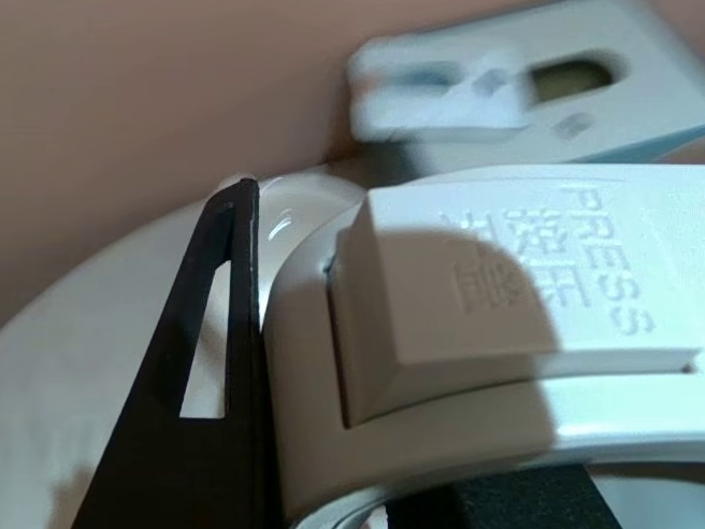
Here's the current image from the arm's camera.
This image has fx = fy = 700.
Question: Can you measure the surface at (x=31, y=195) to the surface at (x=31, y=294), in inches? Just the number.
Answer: 4.4

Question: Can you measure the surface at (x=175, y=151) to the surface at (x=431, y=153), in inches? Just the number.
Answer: 6.3

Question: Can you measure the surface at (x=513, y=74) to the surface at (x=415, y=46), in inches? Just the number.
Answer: 2.3

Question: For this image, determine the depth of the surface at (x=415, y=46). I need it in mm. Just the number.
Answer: 415

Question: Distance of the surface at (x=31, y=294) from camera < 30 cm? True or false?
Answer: False

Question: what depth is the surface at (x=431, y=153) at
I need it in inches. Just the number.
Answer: 16.0

